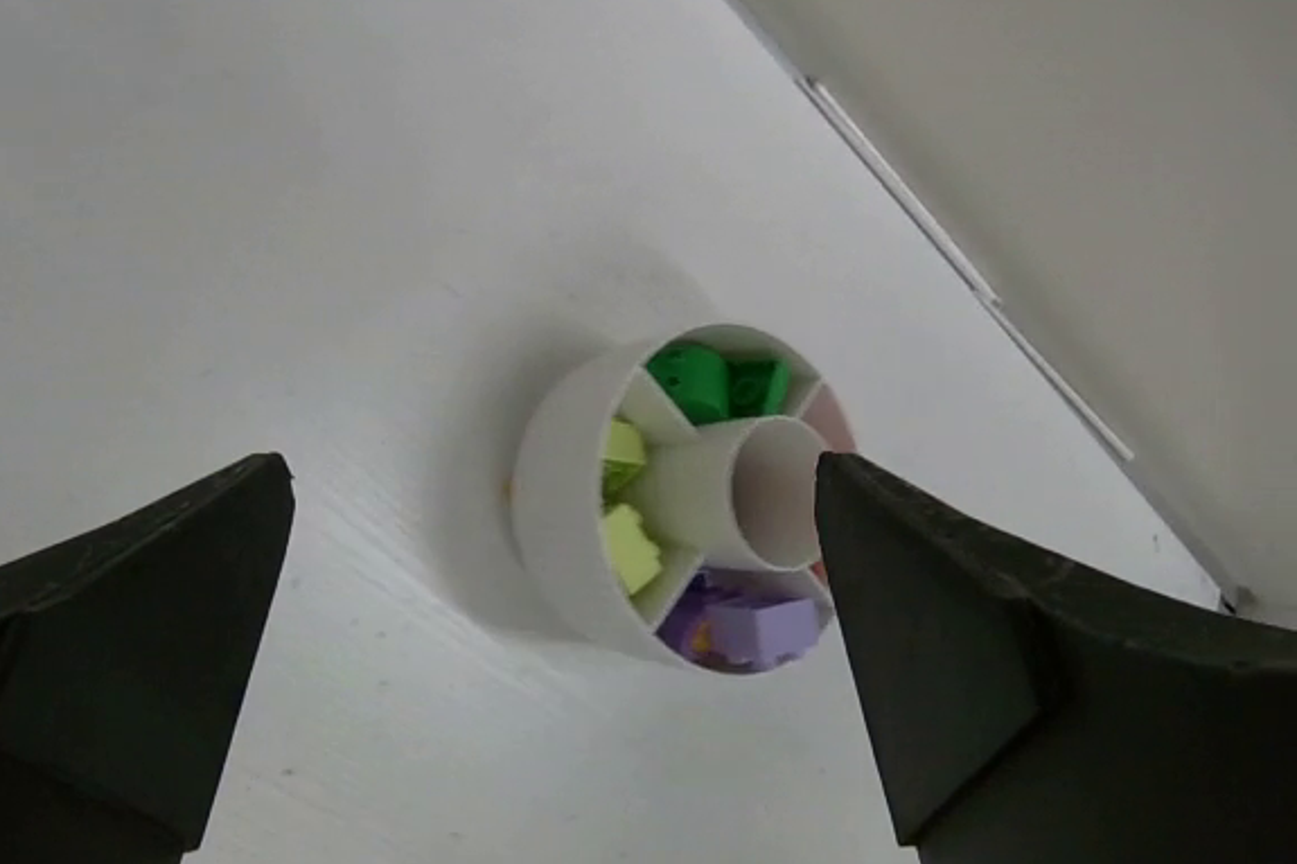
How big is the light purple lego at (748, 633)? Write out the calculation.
Real size ≈ 4.2 cm
Opposite edges: (711, 633), (817, 633)
Size in the image = 817 - 711 = 106 px
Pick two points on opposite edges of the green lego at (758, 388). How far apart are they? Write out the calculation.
Real size ≈ 2.6 cm
Opposite edges: (731, 388), (788, 388)
Size in the image = 788 - 731 = 57 px
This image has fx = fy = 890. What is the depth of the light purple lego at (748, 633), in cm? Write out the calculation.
Distance = focal length · real size / size in the image = 890 · 4.2 / 106 = 35.3 cm
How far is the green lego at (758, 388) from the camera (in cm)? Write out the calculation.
Distance = focal length · real size / size in the image = 890 · 2.6 / 57 = 40.6 cm
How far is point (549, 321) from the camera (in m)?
0.442
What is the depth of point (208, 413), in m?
0.353
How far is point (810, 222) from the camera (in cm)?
55.3
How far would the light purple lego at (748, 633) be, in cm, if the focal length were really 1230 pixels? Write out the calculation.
Distance = focal length · real size / size in the image = 1230 · 4.2 / 106 = 48.7 cm
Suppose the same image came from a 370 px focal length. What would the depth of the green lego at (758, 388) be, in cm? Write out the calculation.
Distance = focal length · real size / size in the image = 370 · 2.6 / 57 = 16.9 cm
